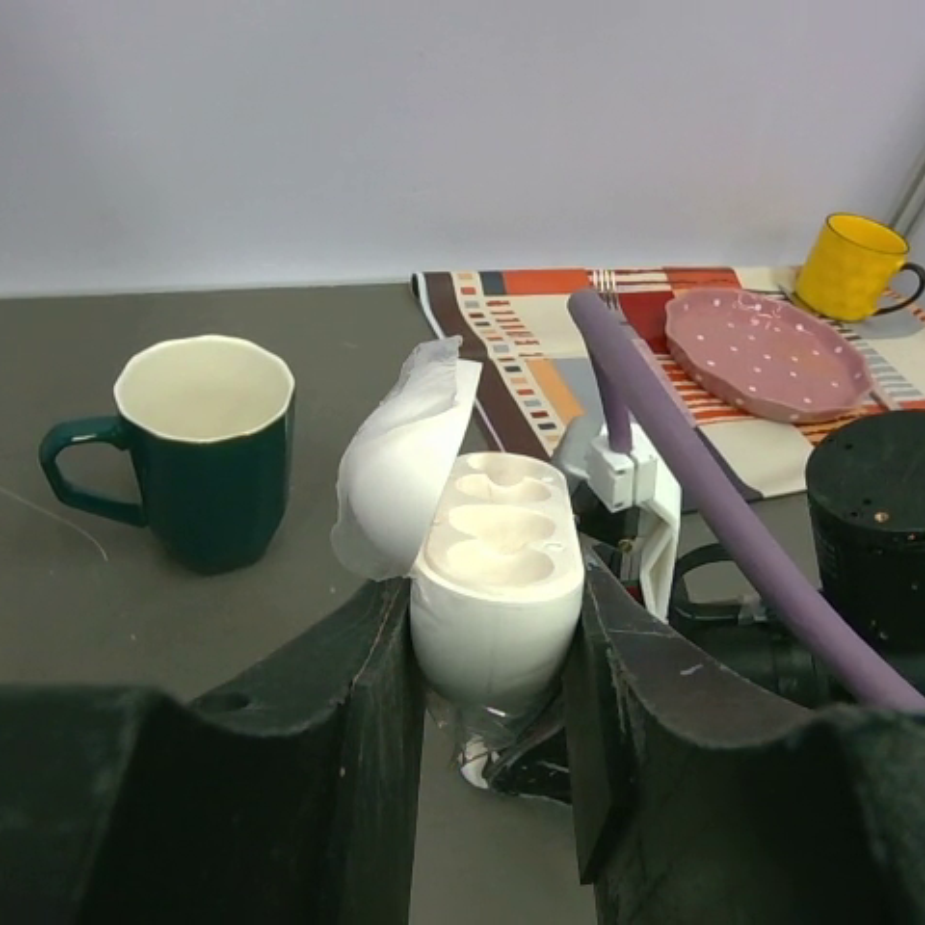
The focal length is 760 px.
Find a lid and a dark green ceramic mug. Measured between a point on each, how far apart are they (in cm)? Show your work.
Lid: at (396, 463), depth ≈ 9.9 cm
Dark green ceramic mug: at (203, 403), depth ≈ 39.4 cm
Offset in the image plane ≈ 14.1 cm
Depth offset = 39.4 − 9.9 = 29.5 cm
Straight-line distance = √(offset in the image plane² + depth offset²) = √(14.1² + 29.5²) = 32.7 cm
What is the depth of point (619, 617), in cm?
10.5
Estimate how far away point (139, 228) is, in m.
0.61
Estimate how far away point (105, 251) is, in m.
0.61
